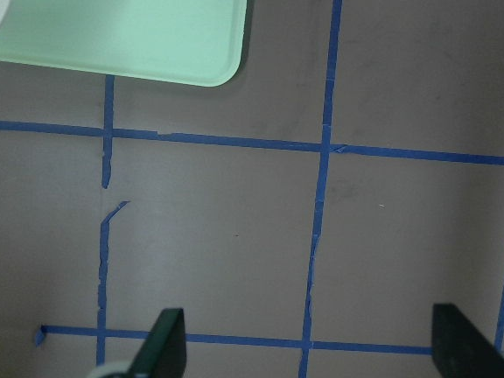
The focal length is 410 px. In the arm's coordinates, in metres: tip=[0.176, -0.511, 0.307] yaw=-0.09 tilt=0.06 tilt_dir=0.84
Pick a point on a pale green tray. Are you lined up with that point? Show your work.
Pale green tray: at (150, 18)
Spot straight below the gripper: (278, 205)
Gap right in the picture ≈ -0.135 m
Gap up in the picture ≈ 0.209 m
Picture right, in the arm's axes = (cos(yaw), sin(yaw)) = (cos(-0.09), sin(-0.09)) = (0.996, -0.090)
Picture up, in the arm's axes = (-sin(yaw), cos(yaw)) = (0.090, 0.996)
Move = gap right * picture right + gap up * picture up = -0.135 * (0.996, -0.090) + 0.209 * (0.090, 0.996) = (-0.116, 0.220) m
New position = tip + move = (0.176, -0.511) + (-0.116, 0.220) = (0.060, -0.291) m
Length of the move = sqrt((-0.116)^2 + 0.220^2) = 0.249 m
Lined up (within 0.02 m)? 0.249 >= 0.02, so no
